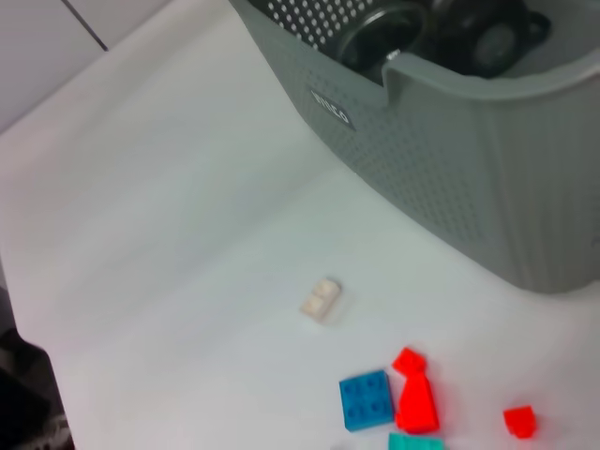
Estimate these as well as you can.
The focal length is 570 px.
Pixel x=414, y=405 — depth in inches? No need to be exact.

13

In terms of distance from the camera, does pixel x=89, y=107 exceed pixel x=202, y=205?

Yes.

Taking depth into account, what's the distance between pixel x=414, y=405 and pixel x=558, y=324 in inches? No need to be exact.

4

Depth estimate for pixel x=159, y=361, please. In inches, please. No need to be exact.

18

